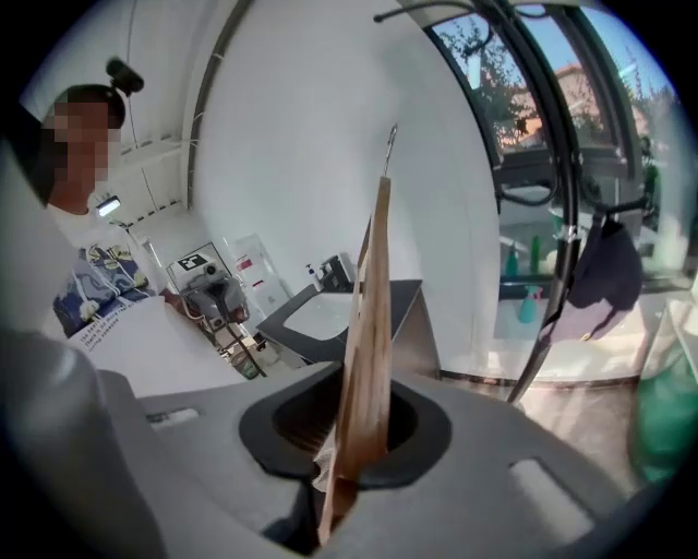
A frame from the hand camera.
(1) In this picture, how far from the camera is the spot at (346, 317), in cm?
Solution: 64.8 cm
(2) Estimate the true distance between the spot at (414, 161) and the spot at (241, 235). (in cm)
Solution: 172.1 cm
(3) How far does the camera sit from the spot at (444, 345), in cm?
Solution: 76.6 cm
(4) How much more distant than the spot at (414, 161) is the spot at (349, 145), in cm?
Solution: 7.9 cm
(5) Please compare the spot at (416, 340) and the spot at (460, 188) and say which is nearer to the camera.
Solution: the spot at (460, 188)
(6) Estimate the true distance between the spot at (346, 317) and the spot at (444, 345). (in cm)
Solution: 56.2 cm
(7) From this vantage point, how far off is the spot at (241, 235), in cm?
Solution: 151.4 cm
